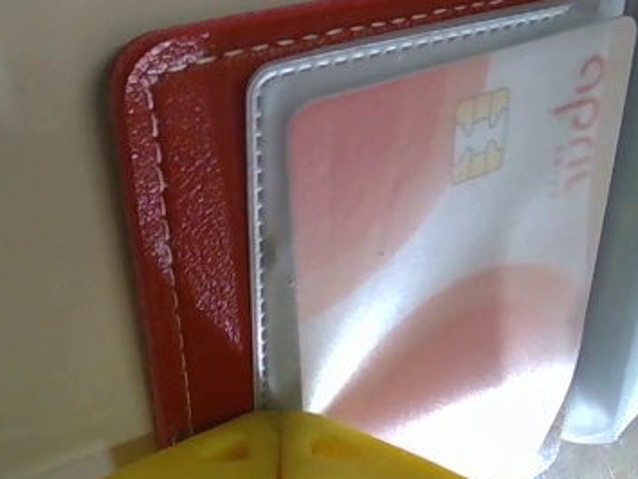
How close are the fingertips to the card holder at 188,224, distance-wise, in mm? Around 39 millimetres
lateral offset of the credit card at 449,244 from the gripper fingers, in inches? Right by 0.9 inches
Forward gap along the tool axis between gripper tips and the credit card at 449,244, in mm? Around 13 millimetres
